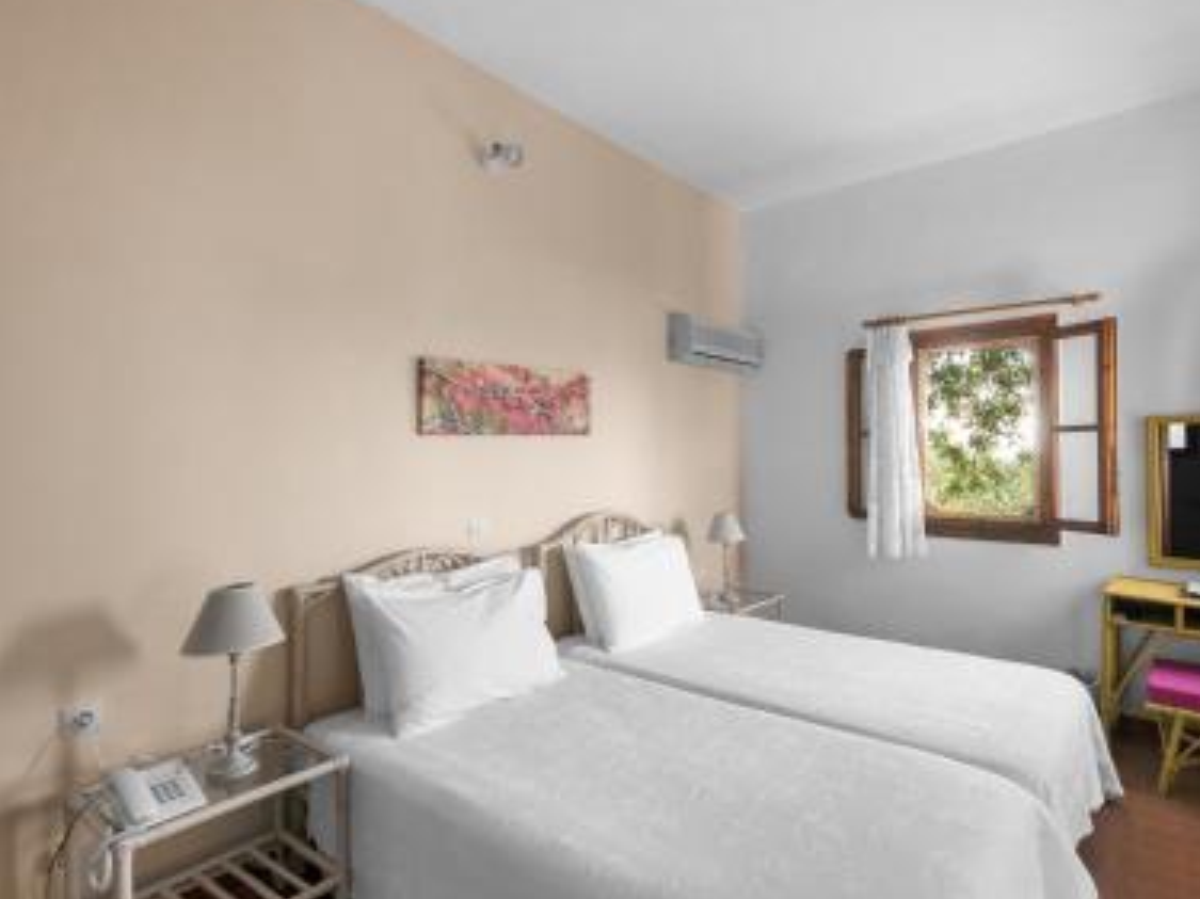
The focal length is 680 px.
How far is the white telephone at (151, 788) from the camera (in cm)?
163.1
